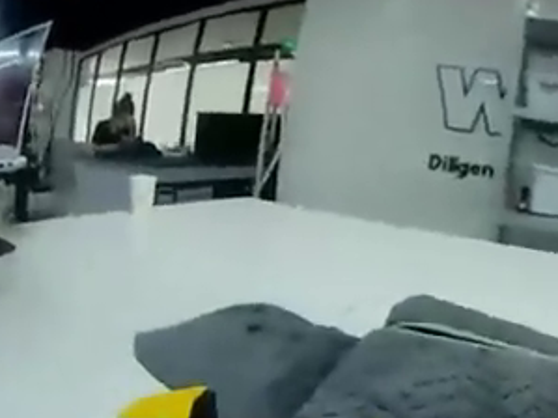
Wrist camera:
Give me the direct distance from the surface at [545, 254] to the surface at [195, 114]. Tell me briefly. -> Just about 15.6 feet.
Judging by depth only, is the surface at [196, 116] nearer to the viewer than the surface at [189, 174]? Yes or no? -> No.
Estimate depth: the surface at [381, 27]. Tell me briefly. -> 8.8 feet from the camera.
I want to know how far the surface at [290, 81] is from the camera. Tell me briefly. -> Maybe 10.3 feet.
